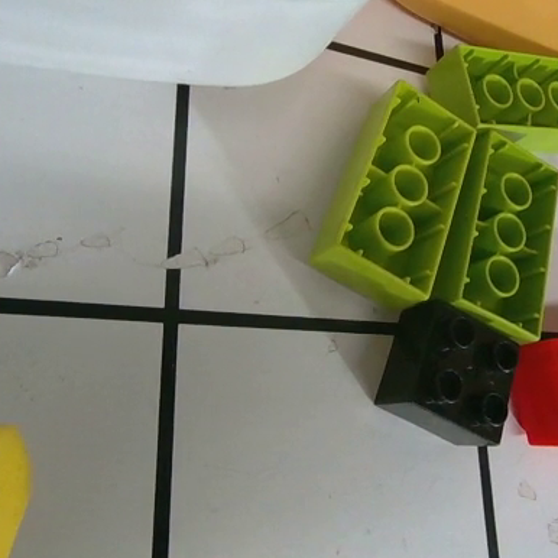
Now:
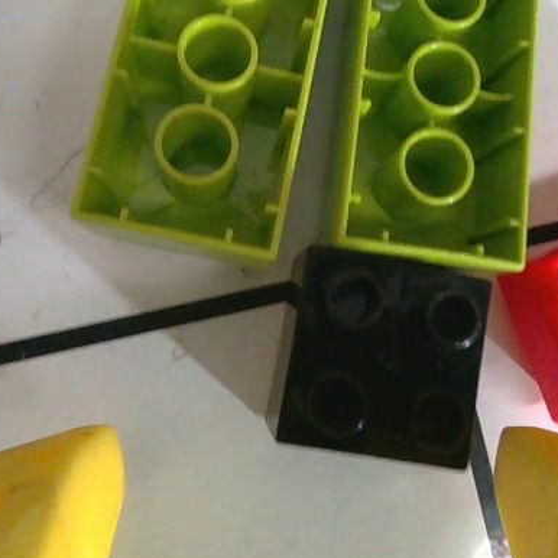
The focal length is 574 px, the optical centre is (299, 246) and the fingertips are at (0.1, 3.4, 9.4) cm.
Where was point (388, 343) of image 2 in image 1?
[475, 360]
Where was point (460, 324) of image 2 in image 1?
[508, 360]
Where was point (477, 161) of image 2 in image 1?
[520, 279]
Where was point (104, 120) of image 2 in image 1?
[356, 202]
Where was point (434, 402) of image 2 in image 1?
[494, 399]
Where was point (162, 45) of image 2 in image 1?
[381, 172]
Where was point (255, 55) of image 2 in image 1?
[426, 192]
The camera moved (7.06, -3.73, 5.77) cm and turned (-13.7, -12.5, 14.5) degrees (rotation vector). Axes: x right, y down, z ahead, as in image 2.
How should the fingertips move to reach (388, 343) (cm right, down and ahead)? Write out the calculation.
In image 1: (475, 360)
Lens distortion: small
With the camera's turn undone = (475, 360) rotated by (13.7, 12.5, -14.5) degrees = (629, 158)
Disparity in x = 629 - 388 = 241 px
Pixels from centre = 629 - 299 = 330 px
Depth = (focal length * move right - pixels from centre * move ahead) / disparity = (574 * 7.06 - 330 * 5.77) / 241 = (4052.44 - 1904.1) / 241 = 2148.34 / 241 = 8.9 cm
Right of the camera = (x - centre x) * depth / focal length = (388 - 299) * 8.9 / 574 = 1.4 cm
Down from the camera = (y - centre y) * depth / focal length = (343 - 246) * 8.9 / 574 = 1.5 cm
From the fingertips = (right, down, depth) - fingertips = (1.4, 1.5, 8.9) - (0.1, 3.4, 9.4) = (1.3, -1.9, -0.5) cm
Between the fingers? no
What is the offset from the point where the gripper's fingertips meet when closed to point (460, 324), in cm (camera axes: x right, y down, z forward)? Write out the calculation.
In image 1: (508, 360)
Lens distortion: small
With the camera's turn undone = (508, 360) rotated by (13.7, 12.5, -14.5) degrees = (669, 148)
Disparity in x = 669 - 460 = 209 px
Pixels from centre = 669 - 299 = 370 px
Depth = (focal length * move right - pixels from centre * move ahead) / disparity = (574 * 7.06 - 370 * 5.77) / 209 = (4052.44 - 2134.9) / 209 = 1917.54 / 209 = 9.2 cm
Right of the camera = (x - centre x) * depth / focal length = (460 - 299) * 9.2 / 574 = 2.6 cm
Down from the camera = (y - centre y) * depth / focal length = (324 - 246) * 9.2 / 574 = 1.3 cm
From the fingertips = (right, down, depth) - fingertips = (2.6, 1.3, 9.2) - (0.1, 3.4, 9.4) = (2.5, -2.1, -0.2) cm
Between the fingers? no
